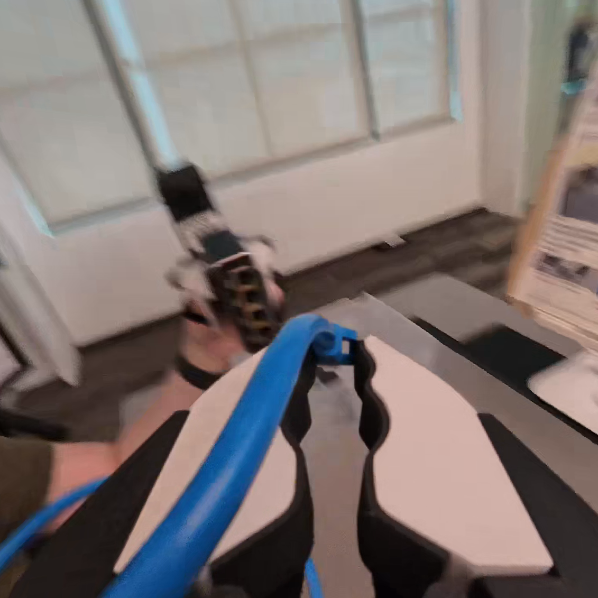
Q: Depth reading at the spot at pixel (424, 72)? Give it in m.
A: approximately 3.3 meters
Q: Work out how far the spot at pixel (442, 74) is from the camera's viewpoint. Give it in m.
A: approximately 3.4 meters
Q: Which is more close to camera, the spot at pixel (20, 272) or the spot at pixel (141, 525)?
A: the spot at pixel (141, 525)
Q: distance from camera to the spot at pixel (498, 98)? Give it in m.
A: approximately 3.3 meters
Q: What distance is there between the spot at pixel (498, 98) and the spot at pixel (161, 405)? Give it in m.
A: approximately 3.6 meters
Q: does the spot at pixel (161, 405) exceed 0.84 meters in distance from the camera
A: no
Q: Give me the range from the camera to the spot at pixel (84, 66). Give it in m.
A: approximately 2.7 meters
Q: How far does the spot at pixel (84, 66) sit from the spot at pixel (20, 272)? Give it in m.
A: approximately 1.2 meters
